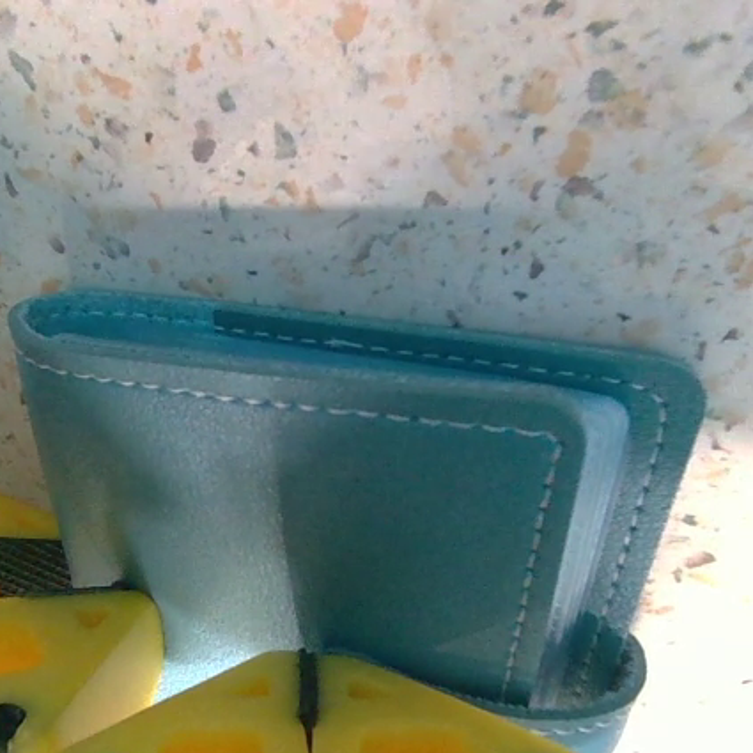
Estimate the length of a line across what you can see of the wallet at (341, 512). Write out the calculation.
Actual size: about 7.8 cm
Opposite edges: (42, 461), (649, 565)
Size in the image = sqrt((649 - 42)^2 + (565 - 461)^2) = 616 px
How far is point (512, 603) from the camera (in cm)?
7.8
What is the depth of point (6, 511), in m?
0.114
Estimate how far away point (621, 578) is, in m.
0.086
